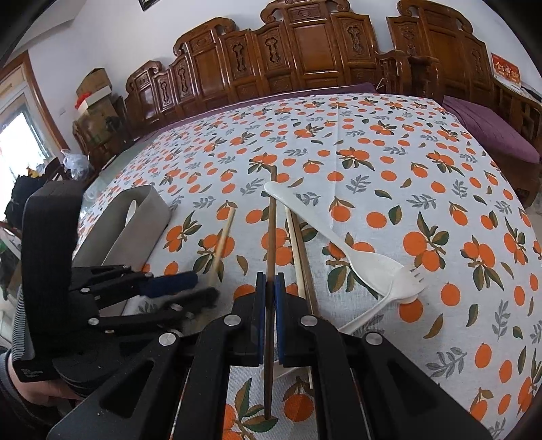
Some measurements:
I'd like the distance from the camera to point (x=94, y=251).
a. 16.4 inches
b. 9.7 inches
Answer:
b
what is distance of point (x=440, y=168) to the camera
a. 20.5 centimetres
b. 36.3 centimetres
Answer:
a
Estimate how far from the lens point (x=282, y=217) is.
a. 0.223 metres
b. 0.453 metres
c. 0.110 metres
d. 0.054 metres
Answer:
a
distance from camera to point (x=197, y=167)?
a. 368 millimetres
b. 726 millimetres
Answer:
a
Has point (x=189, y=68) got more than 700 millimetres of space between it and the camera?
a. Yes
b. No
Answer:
a
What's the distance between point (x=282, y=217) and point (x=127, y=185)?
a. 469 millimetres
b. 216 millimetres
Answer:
a
